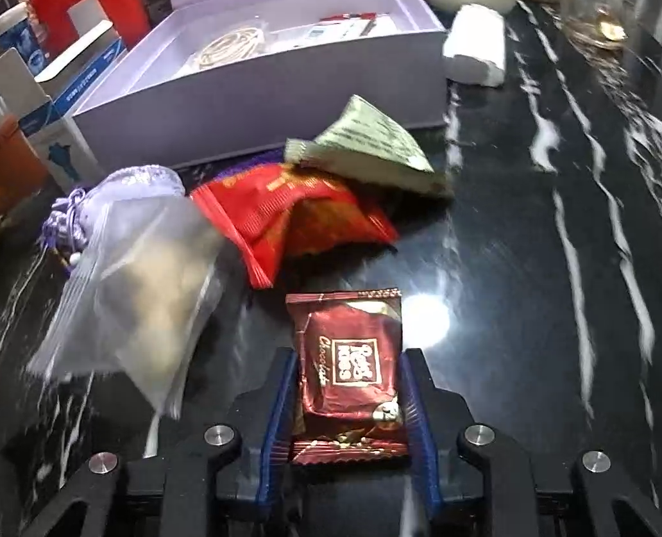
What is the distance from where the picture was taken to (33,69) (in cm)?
20.8

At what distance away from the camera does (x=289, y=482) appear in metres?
0.113

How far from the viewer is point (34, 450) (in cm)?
12.8

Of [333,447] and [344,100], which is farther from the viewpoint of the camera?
[344,100]

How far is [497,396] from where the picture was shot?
0.117m

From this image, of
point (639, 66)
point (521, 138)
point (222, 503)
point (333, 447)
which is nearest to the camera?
point (222, 503)

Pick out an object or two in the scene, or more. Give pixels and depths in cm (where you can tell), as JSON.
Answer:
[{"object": "clear plastic bag", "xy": [146, 305]}, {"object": "open lilac box", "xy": [255, 113], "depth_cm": 20.1}, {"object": "red packet", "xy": [287, 215], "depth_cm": 13.7}, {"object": "green packet", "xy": [371, 151], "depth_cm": 15.4}, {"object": "black marbled counter", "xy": [646, 177], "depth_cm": 16.0}, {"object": "small chocolate packet", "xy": [348, 375], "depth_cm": 11.6}]

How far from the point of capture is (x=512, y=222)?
159 mm

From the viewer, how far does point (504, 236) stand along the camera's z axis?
0.510ft

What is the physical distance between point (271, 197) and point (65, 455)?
0.141 metres

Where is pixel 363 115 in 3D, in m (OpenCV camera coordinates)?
(0.013, -0.065, 0.158)

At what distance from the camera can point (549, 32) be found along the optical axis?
285mm

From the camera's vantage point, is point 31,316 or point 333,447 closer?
point 333,447

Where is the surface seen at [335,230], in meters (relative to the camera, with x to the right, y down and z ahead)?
(0.002, -0.014, 0.150)

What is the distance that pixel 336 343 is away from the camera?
12.3 cm

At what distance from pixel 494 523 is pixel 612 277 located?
0.124m

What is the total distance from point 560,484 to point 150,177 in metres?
0.205
